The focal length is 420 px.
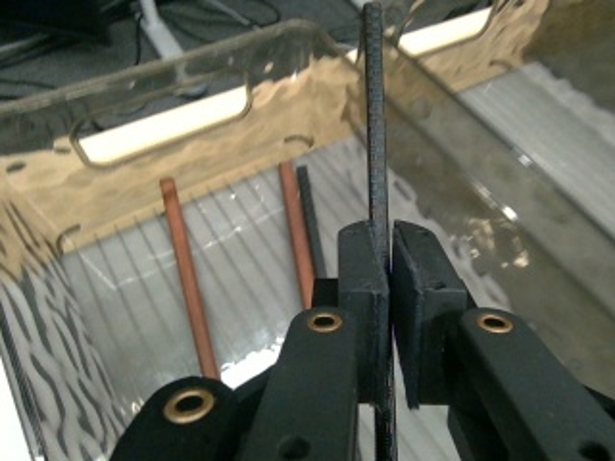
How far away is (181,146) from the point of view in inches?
8.67

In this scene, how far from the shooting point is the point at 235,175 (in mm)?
244

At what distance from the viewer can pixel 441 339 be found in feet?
0.24

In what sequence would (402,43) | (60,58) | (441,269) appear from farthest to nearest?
(60,58), (402,43), (441,269)

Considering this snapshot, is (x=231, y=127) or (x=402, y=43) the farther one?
(x=402, y=43)

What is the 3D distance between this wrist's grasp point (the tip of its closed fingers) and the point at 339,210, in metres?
0.12

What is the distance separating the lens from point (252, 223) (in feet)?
0.74

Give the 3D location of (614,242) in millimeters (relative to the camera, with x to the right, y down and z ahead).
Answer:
(109, 4, 138)

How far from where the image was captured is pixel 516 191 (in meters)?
0.17

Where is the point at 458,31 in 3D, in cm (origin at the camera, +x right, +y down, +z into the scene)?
(10.3, -13.5, 27.3)

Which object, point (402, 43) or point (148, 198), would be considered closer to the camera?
point (148, 198)

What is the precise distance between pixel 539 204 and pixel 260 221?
0.14 m

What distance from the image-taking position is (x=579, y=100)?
28.4 centimetres

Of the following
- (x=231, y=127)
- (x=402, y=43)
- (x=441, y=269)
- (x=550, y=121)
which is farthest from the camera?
(x=550, y=121)

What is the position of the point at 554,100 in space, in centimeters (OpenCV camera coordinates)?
(18.3, -9.6, 29.1)

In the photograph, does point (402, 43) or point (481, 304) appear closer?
point (481, 304)

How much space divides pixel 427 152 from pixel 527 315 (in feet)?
0.25

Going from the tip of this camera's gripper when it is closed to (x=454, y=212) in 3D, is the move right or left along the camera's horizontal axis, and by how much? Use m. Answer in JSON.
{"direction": "right", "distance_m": 0.041}

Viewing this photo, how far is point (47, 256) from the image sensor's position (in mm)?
199

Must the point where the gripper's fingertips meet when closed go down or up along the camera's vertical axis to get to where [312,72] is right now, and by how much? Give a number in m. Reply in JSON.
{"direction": "up", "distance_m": 0.090}

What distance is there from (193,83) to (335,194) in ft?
0.31

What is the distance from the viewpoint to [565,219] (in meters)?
0.15

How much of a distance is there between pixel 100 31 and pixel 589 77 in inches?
50.08

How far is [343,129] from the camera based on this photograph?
0.23 metres

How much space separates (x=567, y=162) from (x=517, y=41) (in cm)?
10.8

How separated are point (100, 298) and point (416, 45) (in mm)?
234

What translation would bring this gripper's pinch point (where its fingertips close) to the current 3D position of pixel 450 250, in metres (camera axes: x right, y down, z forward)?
(0.045, 0.003, 0.074)
